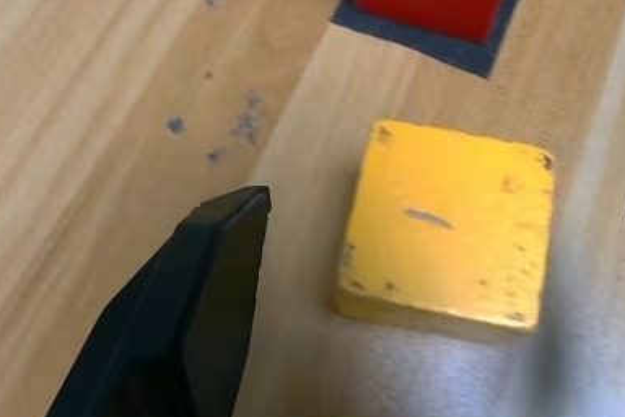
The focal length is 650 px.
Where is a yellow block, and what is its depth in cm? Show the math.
Pixel: (446, 241)
Edge pixels: (352, 215), (547, 248)
Size in the image = sqrt((547 - 352)^2 + (248 - 215)^2) = 198 px
Physical size: about 3.9 cm
Depth = focal length * physical size / size in the image = 650 * 3.9 / 198 = 12.8 cm
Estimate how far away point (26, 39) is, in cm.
17.7
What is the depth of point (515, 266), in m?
0.125
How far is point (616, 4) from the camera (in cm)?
19.3
